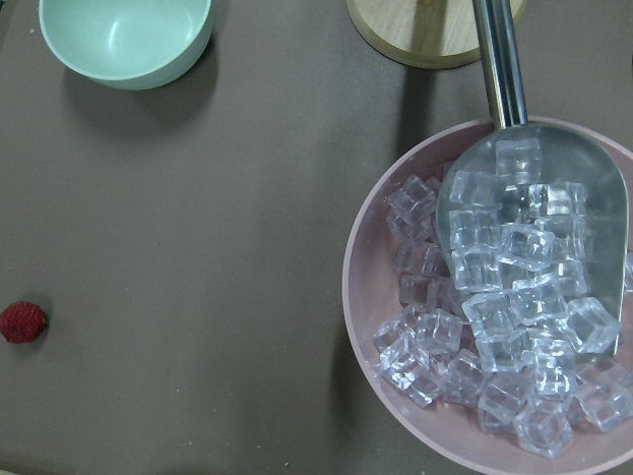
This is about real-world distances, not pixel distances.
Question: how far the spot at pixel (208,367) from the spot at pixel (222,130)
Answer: around 19.0 cm

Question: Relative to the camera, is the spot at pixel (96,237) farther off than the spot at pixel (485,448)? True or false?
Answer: true

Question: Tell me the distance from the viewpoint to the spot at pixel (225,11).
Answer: around 40.7 cm

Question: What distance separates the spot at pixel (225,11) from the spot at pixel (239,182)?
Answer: around 15.4 cm

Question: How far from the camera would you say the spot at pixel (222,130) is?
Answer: around 38.9 cm

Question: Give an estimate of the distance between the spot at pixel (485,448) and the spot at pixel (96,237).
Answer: around 32.2 cm

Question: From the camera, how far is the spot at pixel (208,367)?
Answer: around 35.8 cm

